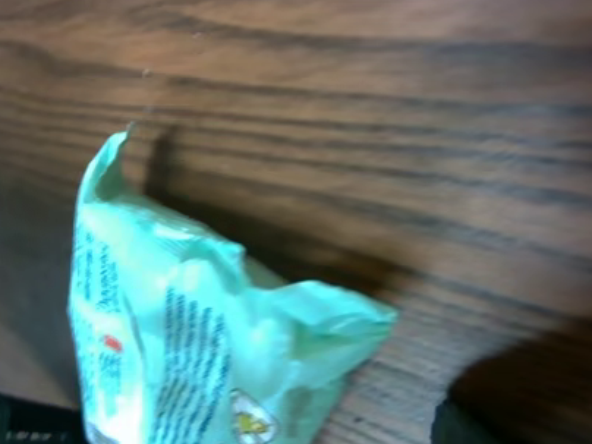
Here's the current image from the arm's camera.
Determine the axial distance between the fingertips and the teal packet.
Roughly 0.6 centimeters.
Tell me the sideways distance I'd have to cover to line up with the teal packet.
Estimate: 0.2 centimeters left.
